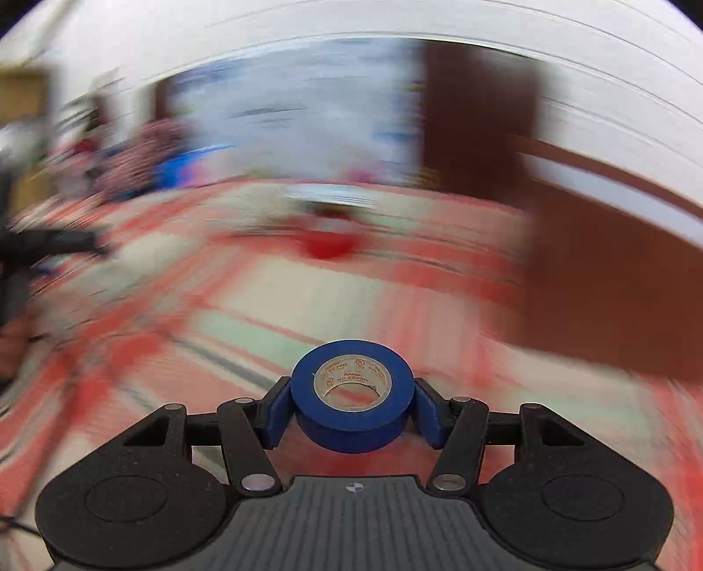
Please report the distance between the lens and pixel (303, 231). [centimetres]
29.1

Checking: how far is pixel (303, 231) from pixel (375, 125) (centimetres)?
27.0

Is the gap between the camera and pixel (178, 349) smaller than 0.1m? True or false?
False

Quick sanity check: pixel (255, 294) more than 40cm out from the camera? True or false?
False

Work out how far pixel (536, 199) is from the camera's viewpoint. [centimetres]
13.3

